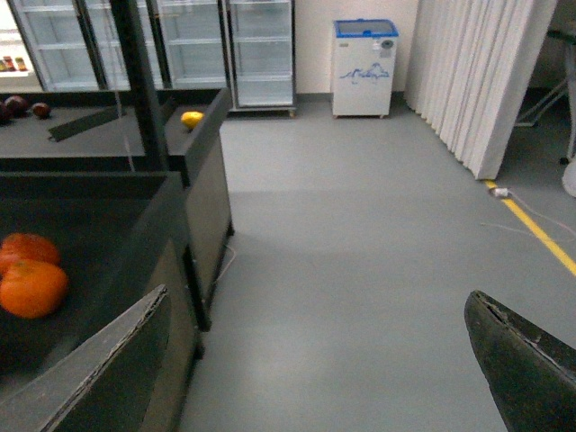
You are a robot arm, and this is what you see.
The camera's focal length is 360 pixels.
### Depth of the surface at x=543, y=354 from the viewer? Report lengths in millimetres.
Approximately 73 millimetres.

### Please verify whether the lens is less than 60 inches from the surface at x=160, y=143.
Yes

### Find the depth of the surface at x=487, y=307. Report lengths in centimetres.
Depth: 9.0 centimetres.

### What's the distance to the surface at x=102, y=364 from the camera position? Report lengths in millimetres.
Looks like 69 millimetres.

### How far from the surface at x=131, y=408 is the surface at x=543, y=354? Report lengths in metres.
Approximately 0.089 metres.

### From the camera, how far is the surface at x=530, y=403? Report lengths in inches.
3.0 inches from the camera.

